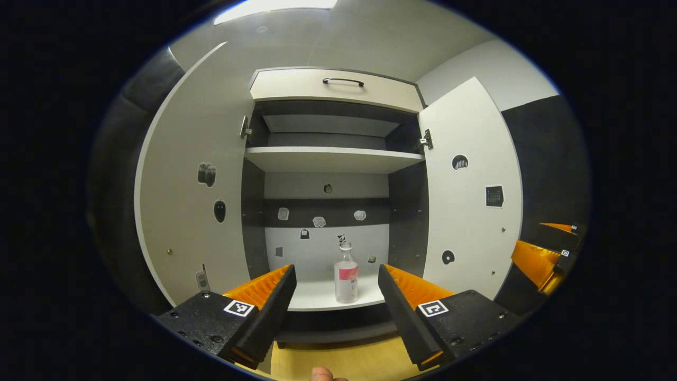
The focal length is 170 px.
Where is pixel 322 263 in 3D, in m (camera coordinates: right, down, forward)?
(-0.058, 0.309, 0.606)

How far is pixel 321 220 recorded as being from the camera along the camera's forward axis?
0.619 meters

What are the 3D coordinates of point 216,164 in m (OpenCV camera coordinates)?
(-0.188, -0.051, 0.209)

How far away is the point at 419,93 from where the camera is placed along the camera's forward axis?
0.434m

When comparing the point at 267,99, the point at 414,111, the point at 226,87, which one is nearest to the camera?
the point at 226,87

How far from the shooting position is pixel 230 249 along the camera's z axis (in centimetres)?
23.9

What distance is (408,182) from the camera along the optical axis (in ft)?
1.730

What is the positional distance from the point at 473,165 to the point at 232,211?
481 millimetres

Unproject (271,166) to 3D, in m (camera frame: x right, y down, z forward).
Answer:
(-0.214, -0.097, 0.512)

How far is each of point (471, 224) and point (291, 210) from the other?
0.561 metres

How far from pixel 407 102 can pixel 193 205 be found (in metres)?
0.576

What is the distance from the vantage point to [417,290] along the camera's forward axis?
9.1cm

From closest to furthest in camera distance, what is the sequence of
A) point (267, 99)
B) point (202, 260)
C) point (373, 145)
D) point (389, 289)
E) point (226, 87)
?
point (389, 289)
point (202, 260)
point (226, 87)
point (267, 99)
point (373, 145)

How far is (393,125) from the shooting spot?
55.1 centimetres

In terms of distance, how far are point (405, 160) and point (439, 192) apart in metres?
0.148

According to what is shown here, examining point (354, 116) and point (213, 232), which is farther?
point (354, 116)

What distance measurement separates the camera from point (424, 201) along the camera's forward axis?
0.432 meters

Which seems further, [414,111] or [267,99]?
[414,111]

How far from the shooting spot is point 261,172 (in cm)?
55.1

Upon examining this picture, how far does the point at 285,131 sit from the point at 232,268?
576mm

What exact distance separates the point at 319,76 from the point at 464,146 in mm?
426

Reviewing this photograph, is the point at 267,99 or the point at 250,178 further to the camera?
the point at 250,178

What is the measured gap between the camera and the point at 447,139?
1.064 feet
